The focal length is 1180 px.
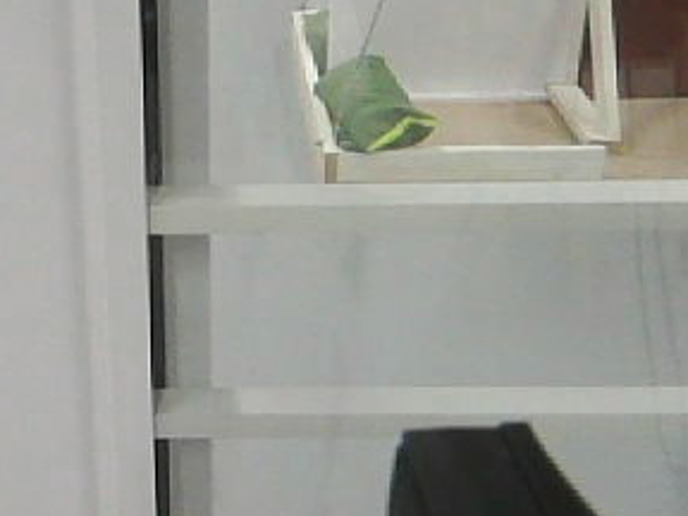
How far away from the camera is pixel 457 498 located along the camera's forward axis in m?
0.10

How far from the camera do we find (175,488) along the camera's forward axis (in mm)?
376

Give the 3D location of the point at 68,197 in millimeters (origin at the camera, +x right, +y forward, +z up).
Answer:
(-69, 294, 15)

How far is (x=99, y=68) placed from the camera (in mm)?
286

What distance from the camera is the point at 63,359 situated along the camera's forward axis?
0.32 m

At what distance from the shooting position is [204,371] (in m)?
0.36

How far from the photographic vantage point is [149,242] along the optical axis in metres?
0.34

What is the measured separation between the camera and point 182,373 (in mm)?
362

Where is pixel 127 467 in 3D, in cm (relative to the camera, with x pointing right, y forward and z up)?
(-5.9, 32.2, -5.7)

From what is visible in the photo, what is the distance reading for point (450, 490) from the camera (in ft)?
0.34

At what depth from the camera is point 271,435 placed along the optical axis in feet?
1.23

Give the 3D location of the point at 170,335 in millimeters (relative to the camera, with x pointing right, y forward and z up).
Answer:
(-52, 359, -24)
